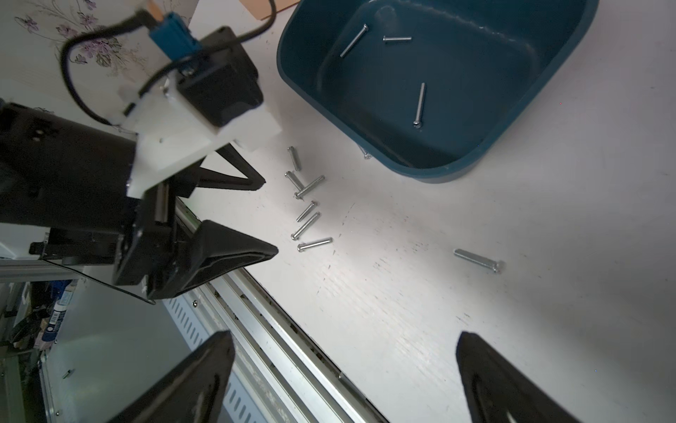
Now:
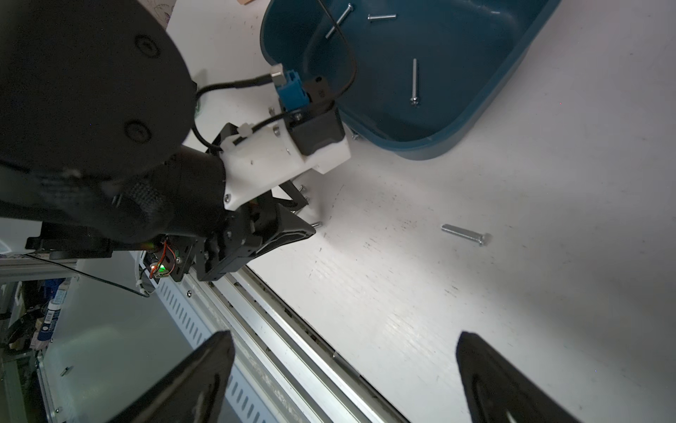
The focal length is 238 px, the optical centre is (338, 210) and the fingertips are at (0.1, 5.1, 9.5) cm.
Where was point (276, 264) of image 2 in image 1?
[283, 279]
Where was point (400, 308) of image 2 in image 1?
[410, 333]
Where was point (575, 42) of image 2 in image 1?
[595, 75]
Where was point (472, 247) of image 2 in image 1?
[485, 274]
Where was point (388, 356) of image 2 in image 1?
[396, 381]
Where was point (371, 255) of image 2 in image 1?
[381, 275]
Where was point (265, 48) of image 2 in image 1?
[281, 64]
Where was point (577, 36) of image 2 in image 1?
[597, 69]
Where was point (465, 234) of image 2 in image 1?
[478, 260]
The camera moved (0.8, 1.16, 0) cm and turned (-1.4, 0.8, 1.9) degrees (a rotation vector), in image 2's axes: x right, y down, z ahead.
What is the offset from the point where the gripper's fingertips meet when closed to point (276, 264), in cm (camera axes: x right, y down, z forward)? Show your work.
Same point in image 1: (283, 279)
Lens distortion: small, but non-square pixels can throw off triangulation
Depth ≈ 29.1 cm
Right of the camera ≈ -7.7 cm
Down from the camera ≈ 6.2 cm
Offset = (right, down, depth) - fingertips = (-7.7, 6.2, 29.1) - (0.1, 5.1, 9.5) = (-7.8, 1.1, 19.6) cm
Between the fingers? no
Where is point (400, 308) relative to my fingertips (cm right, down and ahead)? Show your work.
Same point in image 1: (410, 333)
Lens distortion: small, but non-square pixels can throw off triangulation
Depth ≈ 21.8 cm
Right of the camera ≈ 5.7 cm
Down from the camera ≈ 8.5 cm
Offset = (right, down, depth) - fingertips = (5.7, 8.5, 21.8) - (0.1, 5.1, 9.5) = (5.6, 3.4, 12.3) cm
Between the fingers? no
